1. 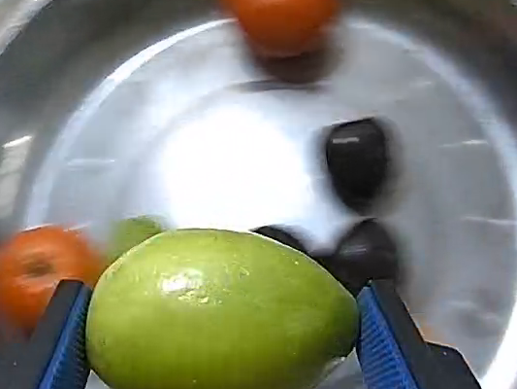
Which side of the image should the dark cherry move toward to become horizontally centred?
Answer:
left
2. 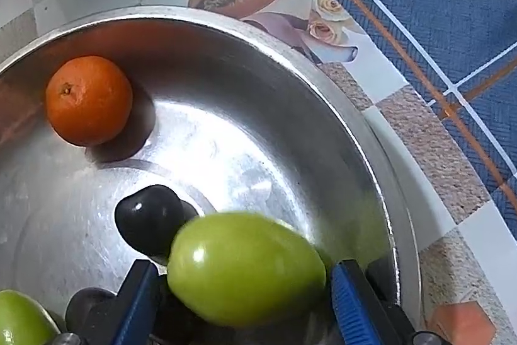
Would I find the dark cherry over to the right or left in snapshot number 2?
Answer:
left
